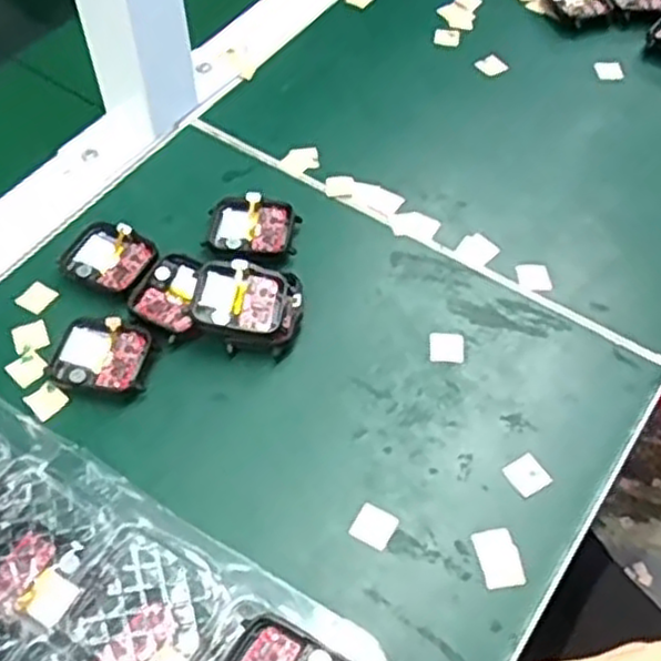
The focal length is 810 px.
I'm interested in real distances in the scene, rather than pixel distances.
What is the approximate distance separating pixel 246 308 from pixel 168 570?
0.418 ft

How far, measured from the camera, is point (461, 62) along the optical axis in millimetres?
512

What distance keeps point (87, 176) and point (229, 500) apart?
0.693ft

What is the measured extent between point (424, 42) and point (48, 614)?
406mm

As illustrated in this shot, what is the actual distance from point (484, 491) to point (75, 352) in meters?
0.196

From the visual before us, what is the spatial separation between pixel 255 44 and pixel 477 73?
14.2 centimetres

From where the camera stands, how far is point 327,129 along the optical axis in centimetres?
47.3

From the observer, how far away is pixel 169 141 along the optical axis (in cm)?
46.8

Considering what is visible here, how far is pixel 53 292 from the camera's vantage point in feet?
1.320

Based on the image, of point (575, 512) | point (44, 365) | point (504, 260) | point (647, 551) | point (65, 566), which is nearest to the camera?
point (65, 566)

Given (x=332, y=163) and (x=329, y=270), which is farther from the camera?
(x=332, y=163)

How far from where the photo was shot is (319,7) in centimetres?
53.8

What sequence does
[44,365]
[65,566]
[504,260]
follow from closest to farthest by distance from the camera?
[65,566]
[44,365]
[504,260]

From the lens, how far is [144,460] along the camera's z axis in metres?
0.352

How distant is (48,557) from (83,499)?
0.025 m

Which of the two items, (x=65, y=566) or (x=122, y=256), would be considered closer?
(x=65, y=566)

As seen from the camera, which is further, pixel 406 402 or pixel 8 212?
pixel 8 212

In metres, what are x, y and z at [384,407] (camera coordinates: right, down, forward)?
(0.024, 0.035, 0.366)

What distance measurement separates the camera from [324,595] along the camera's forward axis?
1.056 feet

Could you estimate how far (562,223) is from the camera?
43.3 centimetres

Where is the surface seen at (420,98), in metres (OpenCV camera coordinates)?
(0.055, -0.142, 0.493)

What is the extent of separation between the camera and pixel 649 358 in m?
0.386

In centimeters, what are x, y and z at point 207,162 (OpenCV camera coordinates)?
(-7.0, -9.6, 45.8)
